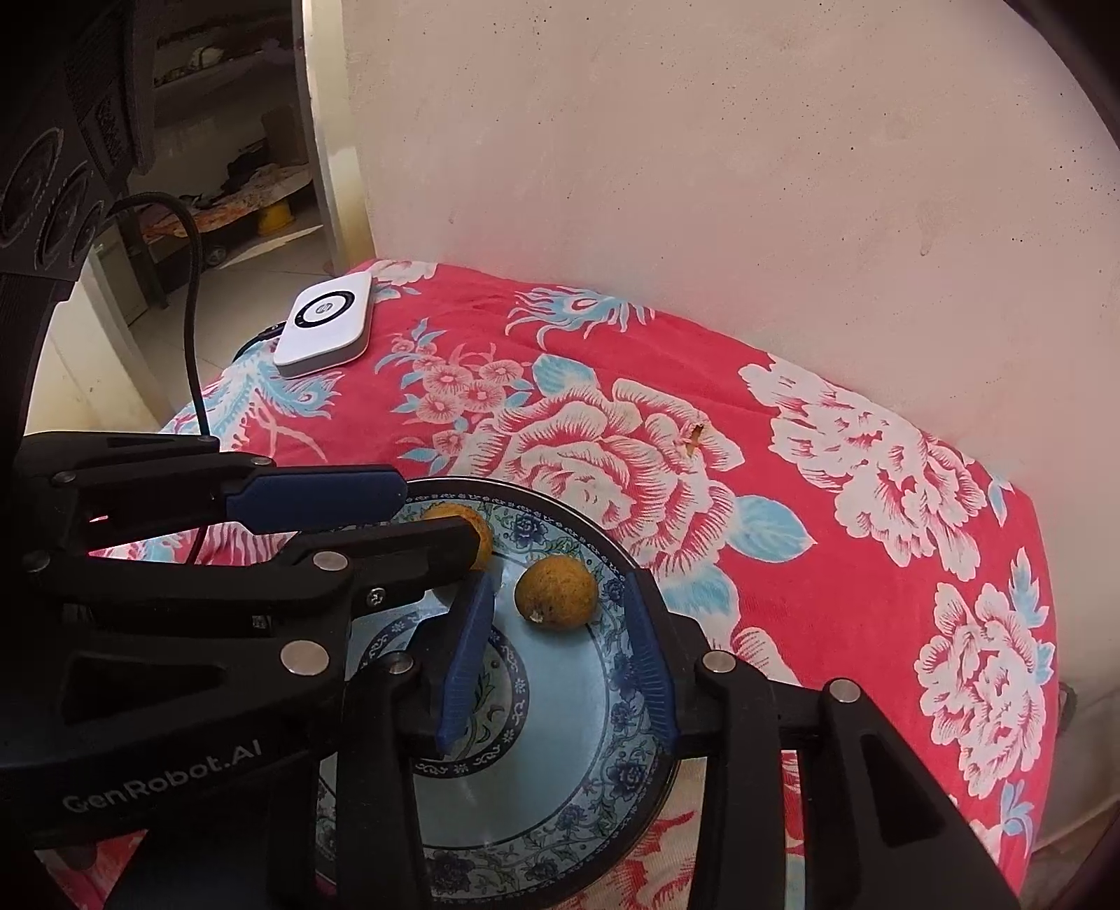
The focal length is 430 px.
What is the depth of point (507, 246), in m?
0.254
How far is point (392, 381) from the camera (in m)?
0.210
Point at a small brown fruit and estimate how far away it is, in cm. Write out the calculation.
Pixel: (558, 592)
Opposite edges: (514, 592), (597, 592)
Size in pixels = 597 - 514 = 83 px
True size ≈ 2.5 cm
Distance = focal length · true size / size in pixels = 430 · 2.5 / 83 = 13.0 cm
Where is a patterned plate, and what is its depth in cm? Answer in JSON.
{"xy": [558, 772], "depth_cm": 10.4}
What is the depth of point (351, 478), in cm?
11.8
